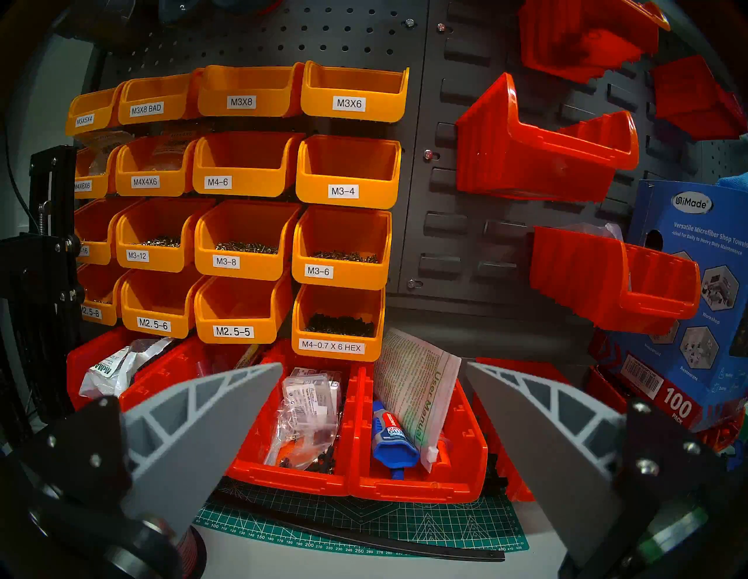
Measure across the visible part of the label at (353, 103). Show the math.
Actual size ≈ 2.9 cm
Endpoints: (332, 102), (366, 104)
Apparent size = √((366 - 332)² + (104 - 102)²) = 34 px
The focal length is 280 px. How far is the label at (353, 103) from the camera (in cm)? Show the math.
Depth = focal length · actual size / apparent size = 280 · 2.9 / 34 = 23.9 cm
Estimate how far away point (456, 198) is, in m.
0.323
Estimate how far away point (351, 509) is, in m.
0.290
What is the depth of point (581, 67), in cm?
23.3
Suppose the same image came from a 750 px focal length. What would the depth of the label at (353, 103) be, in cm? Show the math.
Depth = focal length · actual size / apparent size = 750 · 2.9 / 34 = 64.0 cm
